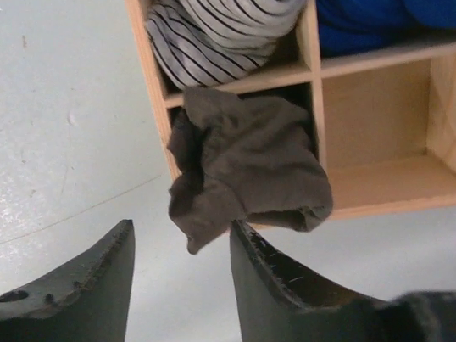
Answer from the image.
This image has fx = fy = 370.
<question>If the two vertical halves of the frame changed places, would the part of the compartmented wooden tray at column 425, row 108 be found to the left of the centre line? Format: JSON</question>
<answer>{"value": "yes"}</answer>
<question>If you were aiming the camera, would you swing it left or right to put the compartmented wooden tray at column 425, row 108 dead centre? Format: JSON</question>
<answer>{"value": "right"}</answer>
